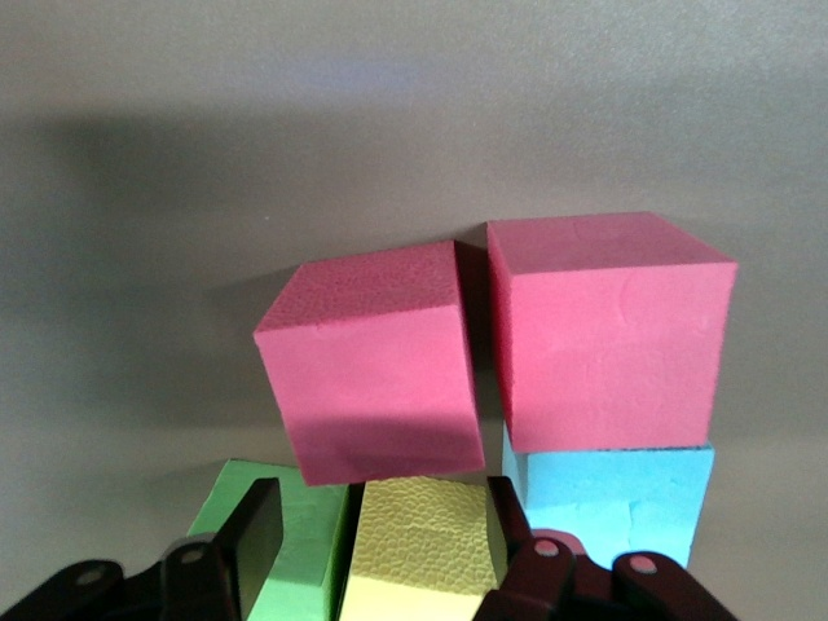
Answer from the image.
<question>How wide is the tilted red block seen at (369, 375) from the gripper's point of view?
(A) 443 millimetres
(B) 115 millimetres
(C) 225 millimetres
(D) 58 millimetres</question>
<answer>(D) 58 millimetres</answer>
<question>Of the two, the tilted red block seen at (369, 375) and the sky blue block seen at (608, 497), which is closest to the camera?
(A) the sky blue block
(B) the tilted red block</question>
<answer>(B) the tilted red block</answer>
<question>What's the distance to the green block seen at (308, 533) from the camera position?
(A) 62 millimetres
(B) 113 millimetres
(C) 208 millimetres</question>
<answer>(C) 208 millimetres</answer>
<question>How far would I have to move to get from the green block seen at (308, 533) to the tilted red block seen at (369, 375) in a straight line?
(A) 104 millimetres
(B) 322 millimetres
(C) 59 millimetres
(D) 183 millimetres</question>
<answer>(A) 104 millimetres</answer>
